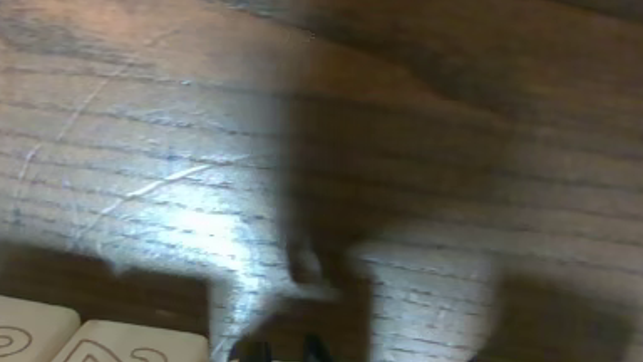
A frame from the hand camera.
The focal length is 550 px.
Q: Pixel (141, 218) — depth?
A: 11.1 cm.
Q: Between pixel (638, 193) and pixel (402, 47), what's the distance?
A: 5.1 cm.
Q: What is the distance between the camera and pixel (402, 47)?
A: 9.9 cm.
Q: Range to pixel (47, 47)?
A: 10.2 cm.
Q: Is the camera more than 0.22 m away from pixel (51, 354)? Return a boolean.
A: False
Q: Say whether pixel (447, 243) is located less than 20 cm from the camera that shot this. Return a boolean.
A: True
